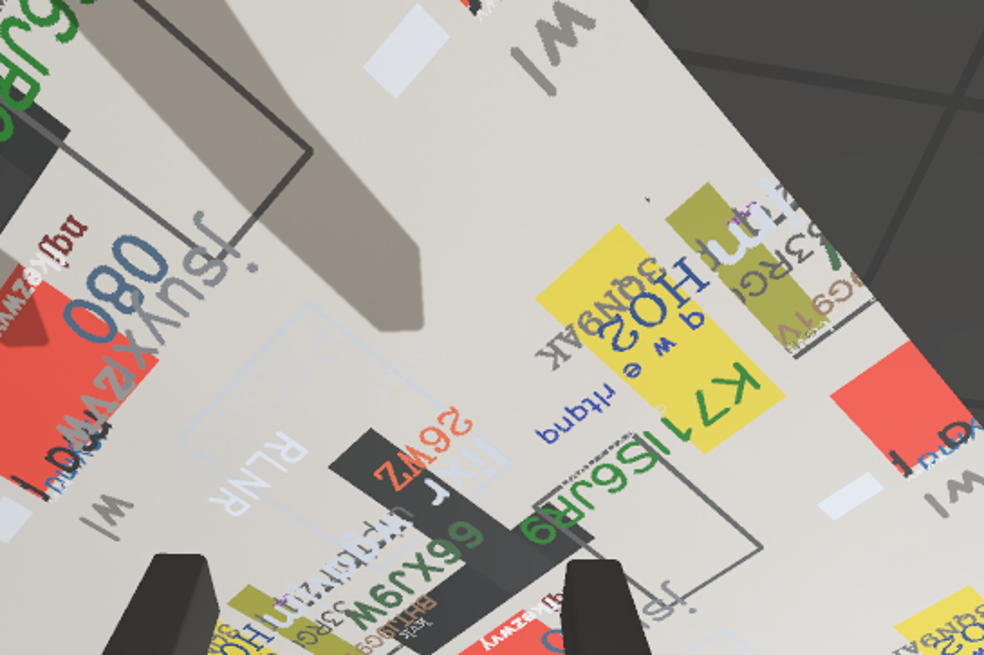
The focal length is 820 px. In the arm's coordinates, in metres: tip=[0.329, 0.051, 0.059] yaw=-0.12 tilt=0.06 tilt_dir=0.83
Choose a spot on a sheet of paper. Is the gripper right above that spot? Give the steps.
Sheet of paper: pixel (342, 414)
Spot straight below the gripper: (394, 462)
Error right in the image ≈ -0.009 m
Error up in the image ≈ 0.011 m
Image right, in the arm's axes = (cos(yaw), sin(yaw)) = (cos(-0.12), sin(-0.12)) = (0.993, -0.120)
Image up, in the arm's axes = (-sin(yaw), cos(yaw)) = (0.120, 0.993)
Move = error right * image right + error up * image up = -0.009 * (0.993, -0.120) + 0.011 * (0.120, 0.993) = (-0.008, 0.012) m
Target = tip + move = (0.329, 0.051) + (-0.008, 0.012) = (0.321, 0.063) m
Length of the move = sqrt((-0.008)^2 + 0.012^2) = 0.014 m
Lined up (within 0.02 m)? 0.014 < 0.02, so yes
